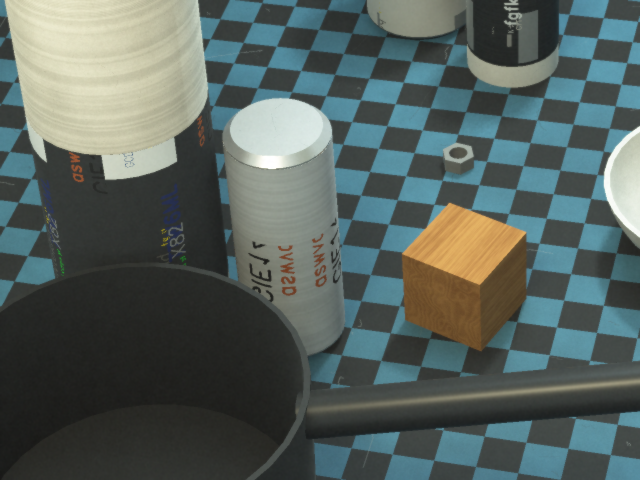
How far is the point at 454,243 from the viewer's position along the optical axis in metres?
1.176

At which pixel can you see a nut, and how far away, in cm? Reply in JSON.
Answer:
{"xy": [458, 158], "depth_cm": 129.9}

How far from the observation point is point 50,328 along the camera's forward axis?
1.113 meters

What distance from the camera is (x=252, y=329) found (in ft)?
3.606

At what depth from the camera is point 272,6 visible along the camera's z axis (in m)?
1.419

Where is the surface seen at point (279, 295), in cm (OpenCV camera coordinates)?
(-2.0, 2.8, 115.2)

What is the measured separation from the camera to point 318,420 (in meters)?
1.026

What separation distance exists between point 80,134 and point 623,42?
0.426m

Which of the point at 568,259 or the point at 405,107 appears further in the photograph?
the point at 405,107

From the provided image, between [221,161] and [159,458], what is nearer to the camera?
[159,458]

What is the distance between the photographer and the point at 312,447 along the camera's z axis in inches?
41.58

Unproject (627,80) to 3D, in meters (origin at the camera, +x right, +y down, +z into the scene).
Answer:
(0.179, -0.093, 1.343)

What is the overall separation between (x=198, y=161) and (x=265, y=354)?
0.320 ft

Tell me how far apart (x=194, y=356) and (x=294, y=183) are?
4.03 inches

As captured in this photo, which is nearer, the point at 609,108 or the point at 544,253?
the point at 544,253

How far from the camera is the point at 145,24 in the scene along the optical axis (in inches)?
40.62

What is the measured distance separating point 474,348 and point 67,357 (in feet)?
0.688

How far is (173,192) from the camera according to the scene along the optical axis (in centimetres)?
109.9
